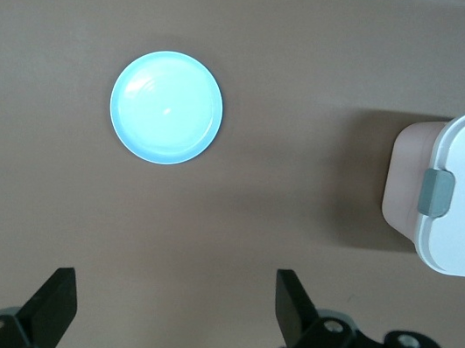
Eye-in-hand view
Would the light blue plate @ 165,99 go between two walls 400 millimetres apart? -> Yep
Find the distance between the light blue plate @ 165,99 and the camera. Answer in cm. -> Estimated at 57.2 centimetres.
